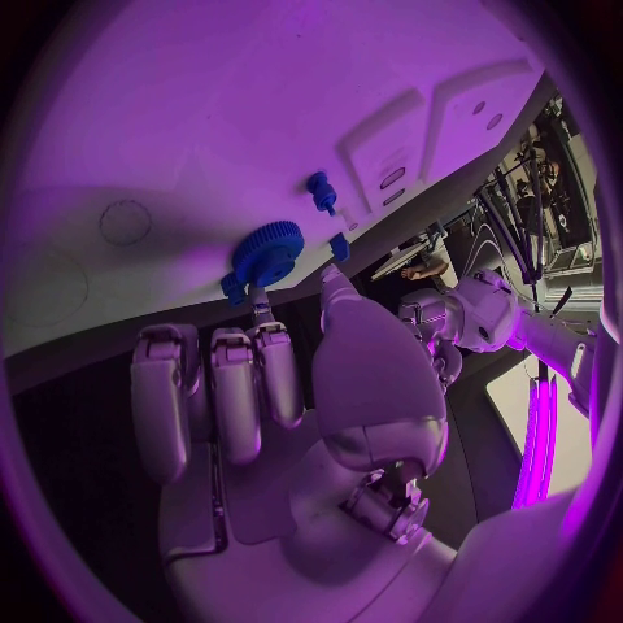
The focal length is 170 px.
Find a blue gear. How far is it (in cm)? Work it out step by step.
Pixel: (269, 253)
Edges: (236, 276), (300, 233)
Apparent size = √((300 - 236)² + (276 - 233)²) = 77 px
Real size ≈ 5.5 cm
Distance from the camera = focal length · real size / apparent size = 170 · 5.5 / 77 = 12.1 cm
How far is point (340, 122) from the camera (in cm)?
6.4
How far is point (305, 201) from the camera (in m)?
0.112
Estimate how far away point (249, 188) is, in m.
0.077
